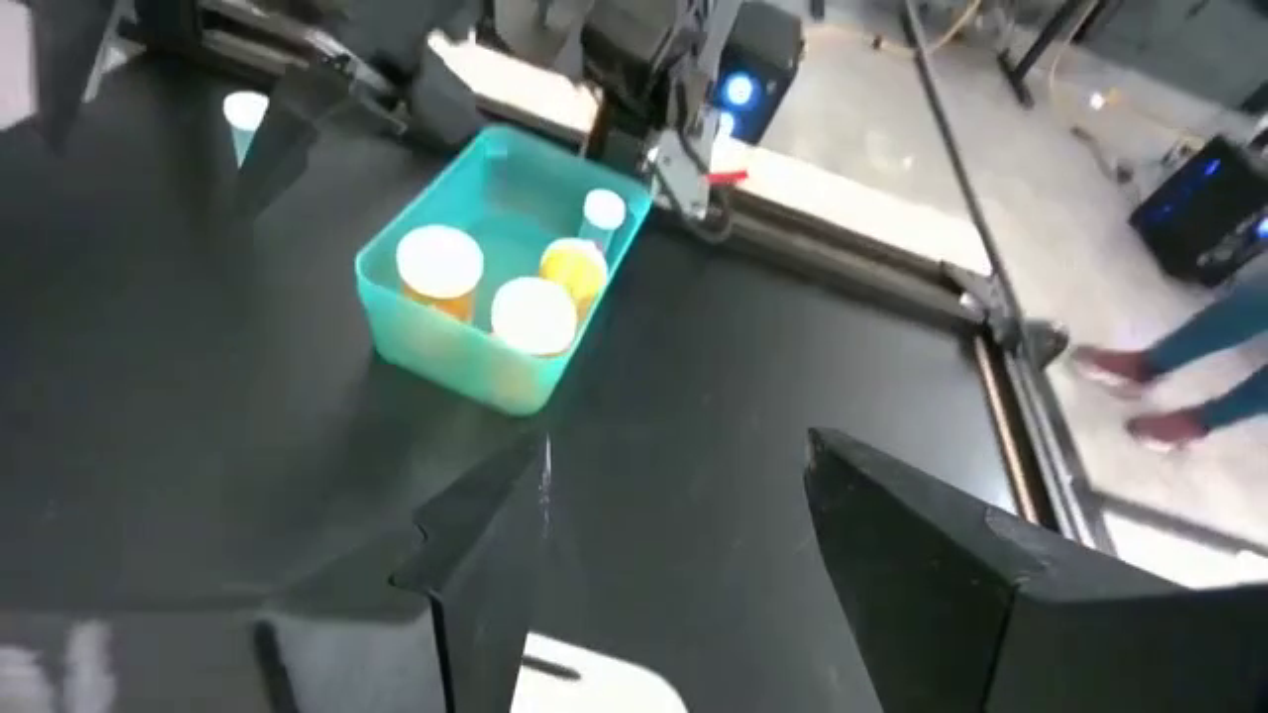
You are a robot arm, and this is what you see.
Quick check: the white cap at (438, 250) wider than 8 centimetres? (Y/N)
N
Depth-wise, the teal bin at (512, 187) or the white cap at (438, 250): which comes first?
the white cap
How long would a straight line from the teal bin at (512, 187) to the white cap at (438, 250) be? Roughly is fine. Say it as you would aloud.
thirteen centimetres
